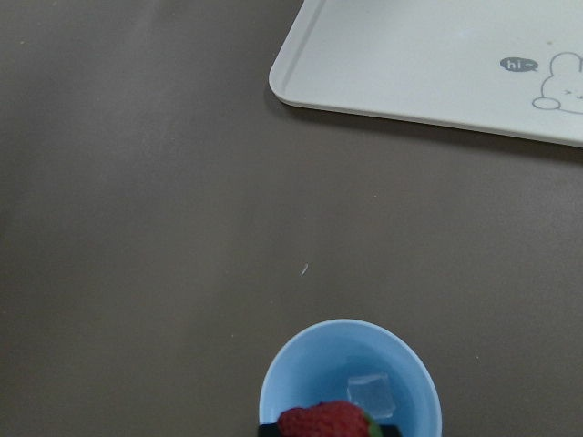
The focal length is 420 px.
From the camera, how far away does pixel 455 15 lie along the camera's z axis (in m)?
0.38

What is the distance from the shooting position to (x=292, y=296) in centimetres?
29.3

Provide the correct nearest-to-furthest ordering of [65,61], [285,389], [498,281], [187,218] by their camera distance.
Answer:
[285,389], [498,281], [187,218], [65,61]

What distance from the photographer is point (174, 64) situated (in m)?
0.43

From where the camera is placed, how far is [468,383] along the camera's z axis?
24.7cm

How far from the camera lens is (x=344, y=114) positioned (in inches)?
14.10

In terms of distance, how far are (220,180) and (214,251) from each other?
0.211 feet

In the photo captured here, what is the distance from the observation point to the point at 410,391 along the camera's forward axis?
0.660 feet

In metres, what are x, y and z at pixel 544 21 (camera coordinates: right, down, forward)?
(0.214, -0.167, 0.357)

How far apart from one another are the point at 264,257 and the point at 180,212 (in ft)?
0.28

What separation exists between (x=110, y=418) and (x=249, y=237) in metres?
0.15

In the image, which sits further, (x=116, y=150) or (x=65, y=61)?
(x=65, y=61)

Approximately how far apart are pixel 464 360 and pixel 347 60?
26.9 centimetres

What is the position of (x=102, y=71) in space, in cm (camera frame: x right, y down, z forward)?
(-20.4, -15.7, 45.3)

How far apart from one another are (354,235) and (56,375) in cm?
23.8

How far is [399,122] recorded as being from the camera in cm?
34.2

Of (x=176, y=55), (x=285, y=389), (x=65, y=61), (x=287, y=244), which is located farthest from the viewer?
(x=65, y=61)

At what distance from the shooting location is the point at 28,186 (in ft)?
1.30

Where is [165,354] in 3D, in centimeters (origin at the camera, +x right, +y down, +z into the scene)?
(-8.9, 9.6, 29.3)

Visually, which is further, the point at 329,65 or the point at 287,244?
the point at 329,65

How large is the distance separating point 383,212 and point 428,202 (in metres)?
0.03

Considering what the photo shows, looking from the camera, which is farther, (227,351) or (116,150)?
(116,150)

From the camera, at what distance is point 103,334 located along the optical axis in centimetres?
31.0
